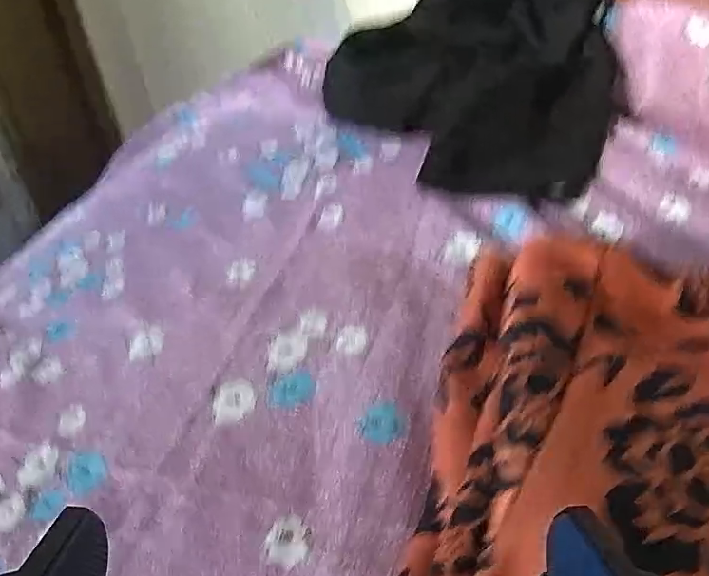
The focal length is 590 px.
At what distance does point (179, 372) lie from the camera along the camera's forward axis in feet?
1.00

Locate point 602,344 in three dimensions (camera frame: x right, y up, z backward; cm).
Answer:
(8.8, -1.8, -19.4)

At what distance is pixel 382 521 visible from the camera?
205mm

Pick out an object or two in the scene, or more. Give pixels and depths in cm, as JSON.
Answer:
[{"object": "purple flowered bedsheet", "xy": [182, 364], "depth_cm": 30.9}, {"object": "crumpled black garment", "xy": [495, 88], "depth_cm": 43.0}]

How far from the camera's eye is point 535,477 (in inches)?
5.82

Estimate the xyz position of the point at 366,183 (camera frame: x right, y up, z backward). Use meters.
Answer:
(0.010, 0.081, -0.449)

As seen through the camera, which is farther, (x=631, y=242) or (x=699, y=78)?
(x=699, y=78)

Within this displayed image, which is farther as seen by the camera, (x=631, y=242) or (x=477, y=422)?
(x=631, y=242)

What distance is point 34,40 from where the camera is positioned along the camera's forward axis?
0.82 metres

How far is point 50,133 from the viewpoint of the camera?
2.901 ft

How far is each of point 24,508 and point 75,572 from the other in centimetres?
18.7

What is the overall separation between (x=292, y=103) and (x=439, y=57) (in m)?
0.21

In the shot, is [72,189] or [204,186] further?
[72,189]

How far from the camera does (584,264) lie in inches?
9.22

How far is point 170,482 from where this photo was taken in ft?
0.78

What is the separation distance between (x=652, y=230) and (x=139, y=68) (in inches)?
39.66

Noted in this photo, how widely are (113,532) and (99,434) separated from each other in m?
0.07

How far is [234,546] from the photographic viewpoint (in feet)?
0.68
